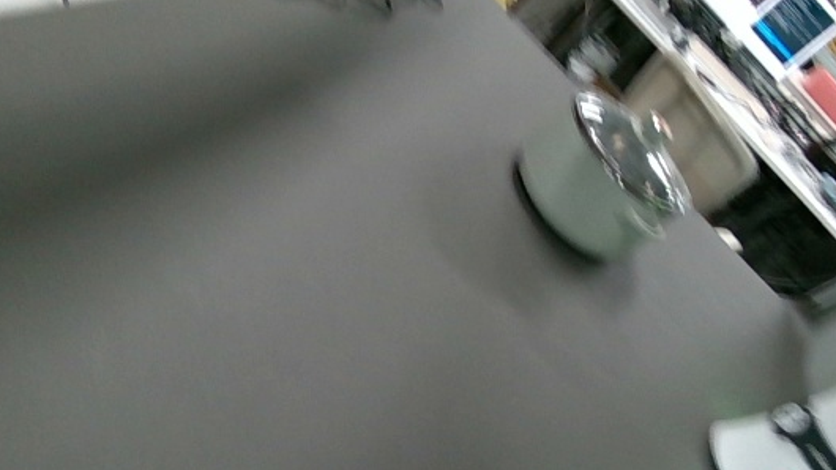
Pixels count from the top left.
the pot at (598, 172) width (inches)	8
